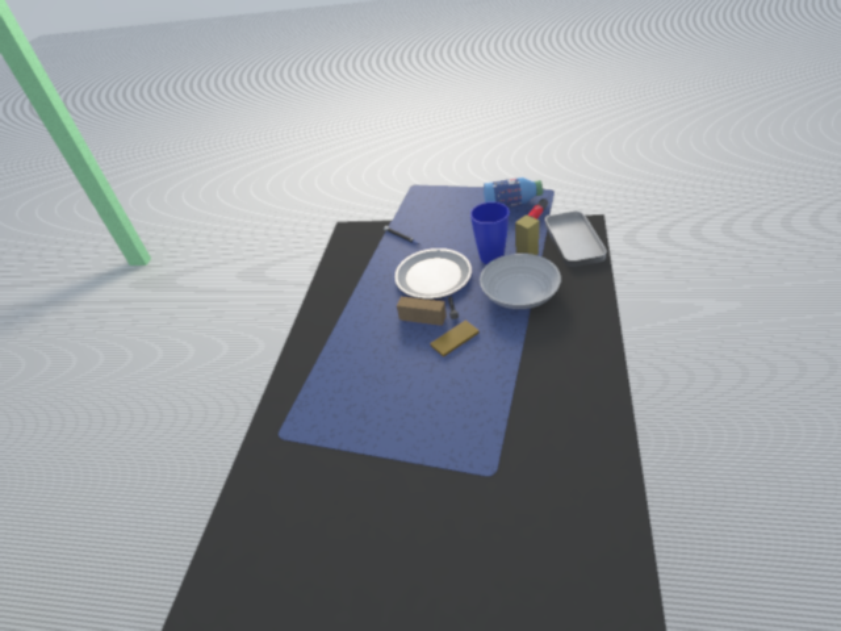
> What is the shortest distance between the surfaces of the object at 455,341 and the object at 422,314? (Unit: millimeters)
21 mm
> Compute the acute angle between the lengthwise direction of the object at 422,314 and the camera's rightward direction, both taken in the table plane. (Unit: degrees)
18 degrees
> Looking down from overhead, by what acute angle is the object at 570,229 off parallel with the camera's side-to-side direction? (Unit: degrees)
83 degrees
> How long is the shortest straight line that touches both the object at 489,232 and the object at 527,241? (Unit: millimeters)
11 mm
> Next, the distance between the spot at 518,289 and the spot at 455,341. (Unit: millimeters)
155 mm
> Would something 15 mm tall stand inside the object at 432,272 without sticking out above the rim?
no
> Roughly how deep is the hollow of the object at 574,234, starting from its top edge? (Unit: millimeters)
13 mm
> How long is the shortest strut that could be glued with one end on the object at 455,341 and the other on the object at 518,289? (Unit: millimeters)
52 mm
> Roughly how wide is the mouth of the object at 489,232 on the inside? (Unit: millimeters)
63 mm
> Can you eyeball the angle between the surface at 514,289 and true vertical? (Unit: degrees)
90 degrees
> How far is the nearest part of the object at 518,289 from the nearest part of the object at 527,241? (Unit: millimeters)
18 mm
